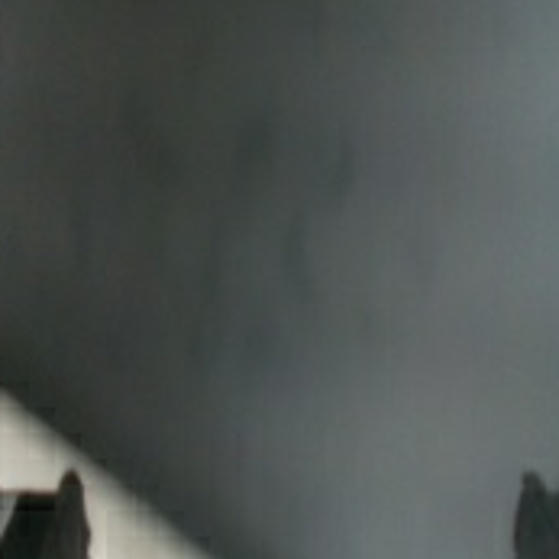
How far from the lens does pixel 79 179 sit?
0.223 m

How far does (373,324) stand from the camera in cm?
23.9

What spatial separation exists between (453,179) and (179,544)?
17.3cm

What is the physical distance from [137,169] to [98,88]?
25 millimetres

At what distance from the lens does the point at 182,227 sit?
229mm

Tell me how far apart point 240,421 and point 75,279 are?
0.286 feet

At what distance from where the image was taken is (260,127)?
21.6cm

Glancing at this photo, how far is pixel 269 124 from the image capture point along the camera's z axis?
216 mm

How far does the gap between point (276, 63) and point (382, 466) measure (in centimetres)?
12.6

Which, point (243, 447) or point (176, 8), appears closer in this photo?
point (176, 8)

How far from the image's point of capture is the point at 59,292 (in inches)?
9.36

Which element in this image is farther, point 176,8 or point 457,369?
point 457,369

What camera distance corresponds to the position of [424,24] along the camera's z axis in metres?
0.205

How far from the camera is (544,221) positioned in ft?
0.741

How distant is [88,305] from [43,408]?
43mm

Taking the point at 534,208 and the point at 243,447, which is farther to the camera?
the point at 243,447

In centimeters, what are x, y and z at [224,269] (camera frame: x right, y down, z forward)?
(-2.5, -0.3, 23.4)

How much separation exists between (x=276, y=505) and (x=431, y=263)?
0.104m

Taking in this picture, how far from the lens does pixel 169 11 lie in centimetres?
20.4

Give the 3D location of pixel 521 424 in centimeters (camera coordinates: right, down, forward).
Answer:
(11.7, 3.9, 25.2)

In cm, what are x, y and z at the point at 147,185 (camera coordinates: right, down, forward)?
(-5.9, -2.3, 22.4)
